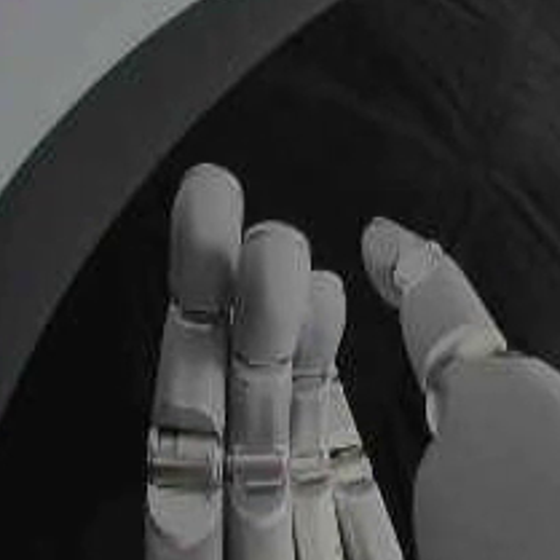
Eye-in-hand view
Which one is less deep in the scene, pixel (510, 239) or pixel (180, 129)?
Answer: pixel (180, 129)
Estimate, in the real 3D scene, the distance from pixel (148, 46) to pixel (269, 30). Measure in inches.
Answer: 7.0
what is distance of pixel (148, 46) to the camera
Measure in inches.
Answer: 9.5
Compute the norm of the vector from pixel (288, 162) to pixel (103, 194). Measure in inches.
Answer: 16.7
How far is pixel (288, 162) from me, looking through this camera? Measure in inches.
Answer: 26.3
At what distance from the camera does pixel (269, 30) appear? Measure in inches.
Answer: 14.9
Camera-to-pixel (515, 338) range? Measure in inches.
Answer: 25.8
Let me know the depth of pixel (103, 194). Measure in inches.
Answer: 11.3
